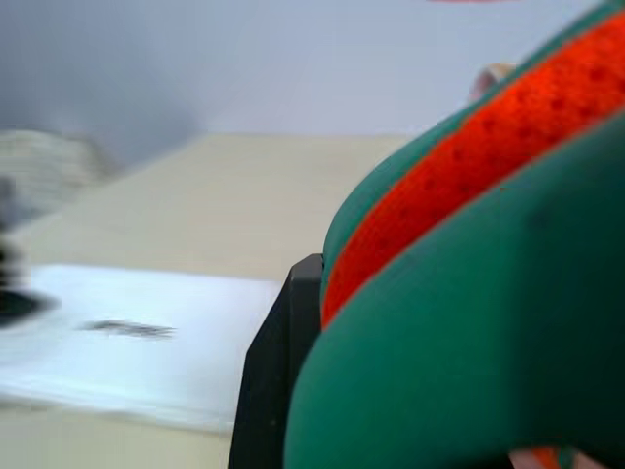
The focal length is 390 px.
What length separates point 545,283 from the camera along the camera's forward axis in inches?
1.84

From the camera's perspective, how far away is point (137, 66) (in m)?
0.816

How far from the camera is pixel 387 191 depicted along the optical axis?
0.063 m

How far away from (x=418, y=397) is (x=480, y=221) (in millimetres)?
24

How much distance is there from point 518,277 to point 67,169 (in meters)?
1.050

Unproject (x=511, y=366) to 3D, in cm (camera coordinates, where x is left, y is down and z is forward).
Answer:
(-2.6, 1.7, 4.9)

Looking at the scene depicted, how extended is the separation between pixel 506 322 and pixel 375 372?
1.8 centimetres

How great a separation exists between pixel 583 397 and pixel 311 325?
0.041 metres

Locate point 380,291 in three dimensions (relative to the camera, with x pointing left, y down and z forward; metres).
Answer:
(-0.011, 0.009, 0.058)

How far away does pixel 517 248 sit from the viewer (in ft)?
0.153

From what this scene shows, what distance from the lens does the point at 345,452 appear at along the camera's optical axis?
5.4cm

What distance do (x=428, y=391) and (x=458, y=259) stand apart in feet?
0.058

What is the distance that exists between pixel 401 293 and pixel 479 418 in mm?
19

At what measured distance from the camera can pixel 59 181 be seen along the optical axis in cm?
88.9

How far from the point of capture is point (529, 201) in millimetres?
46

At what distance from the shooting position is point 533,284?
1.86 inches

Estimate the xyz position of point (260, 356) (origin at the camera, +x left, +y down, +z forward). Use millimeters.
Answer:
(8, 22, 69)

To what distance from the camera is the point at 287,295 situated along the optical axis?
2.94 inches
